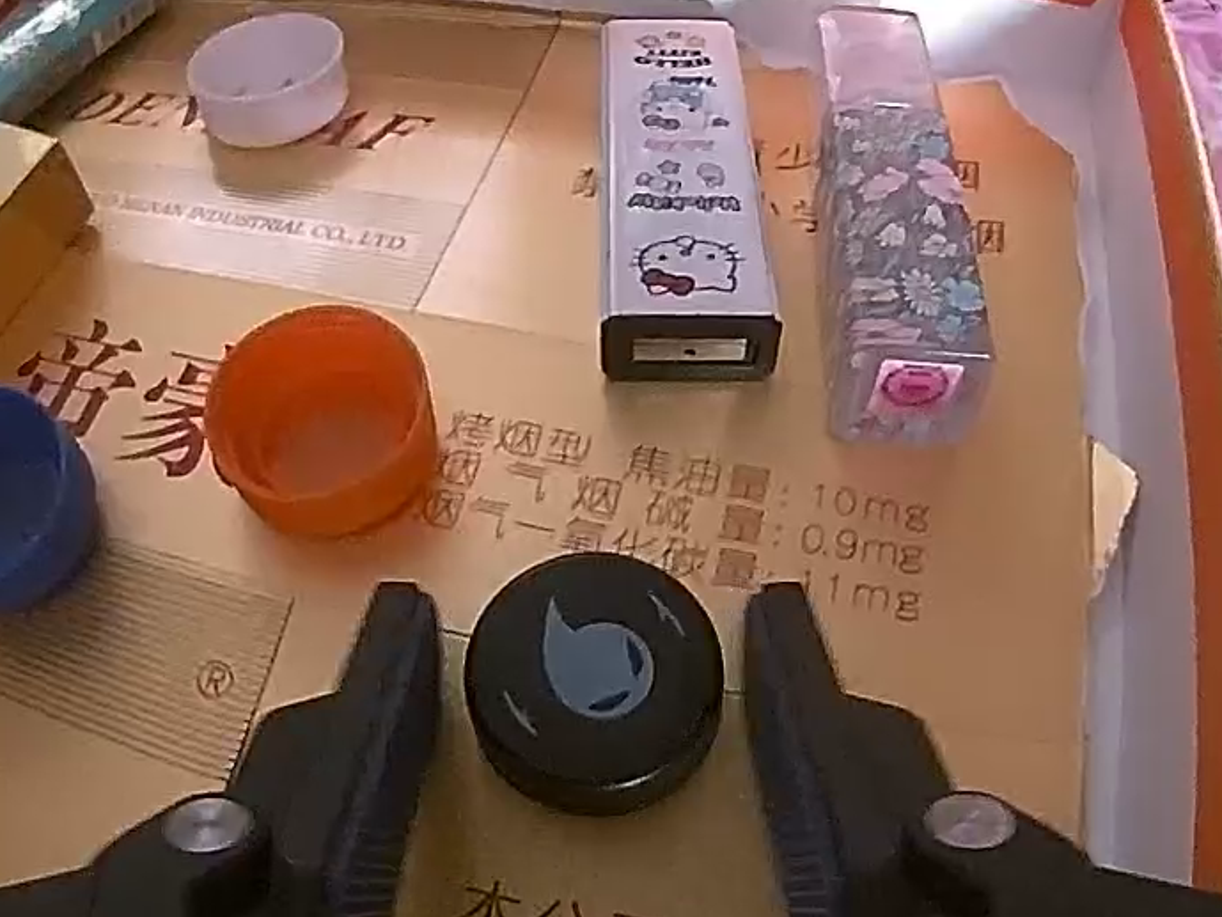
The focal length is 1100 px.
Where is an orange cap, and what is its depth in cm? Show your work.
Location: (318, 408)
Endpoints: (210, 446), (431, 399)
Size in the image = √((431 − 210)² + (446 − 399)²) = 226 px
Physical size ≈ 3.0 cm
Depth = focal length × physical size / size in the image = 1100 × 3.0 / 226 = 14.6 cm
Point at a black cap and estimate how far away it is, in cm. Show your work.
Location: (595, 681)
Endpoints: (465, 683), (722, 683)
Size in the image = 722 − 465 = 257 px
Physical size ≈ 2.8 cm
Depth = focal length × physical size / size in the image = 1100 × 2.8 / 257 = 12.0 cm
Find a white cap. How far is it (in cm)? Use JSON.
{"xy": [268, 80], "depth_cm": 19.6}
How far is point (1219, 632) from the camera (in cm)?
10.5
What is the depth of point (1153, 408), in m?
0.138
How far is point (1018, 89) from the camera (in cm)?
19.0
